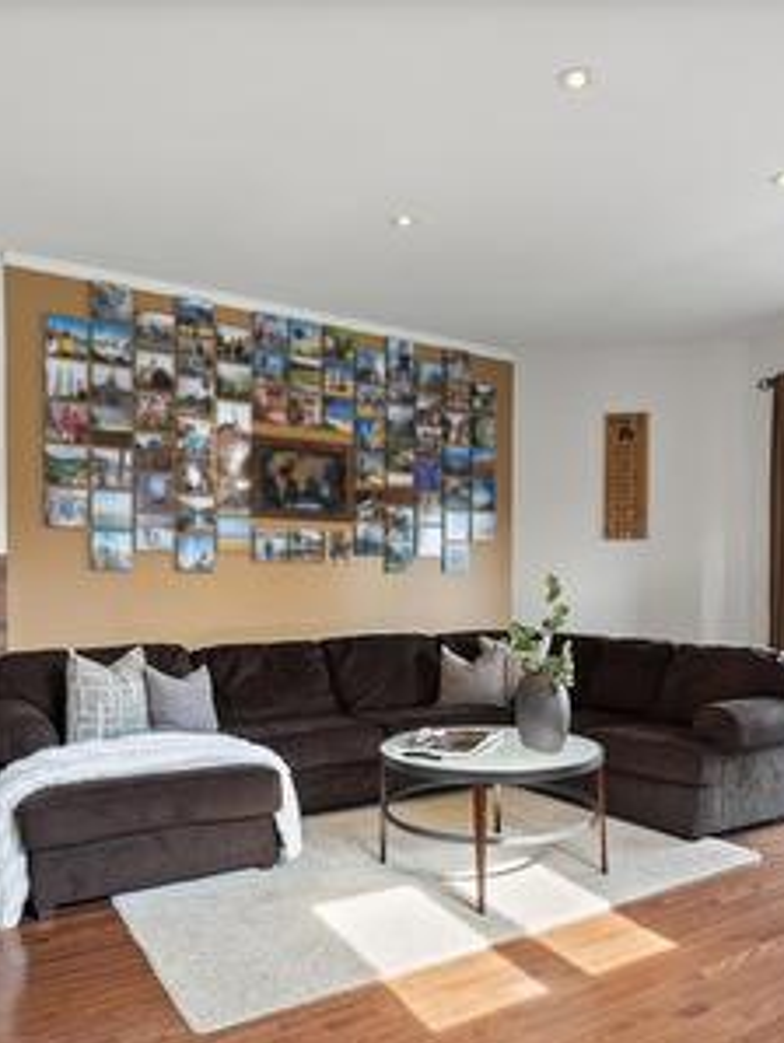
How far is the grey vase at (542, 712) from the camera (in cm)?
345.8
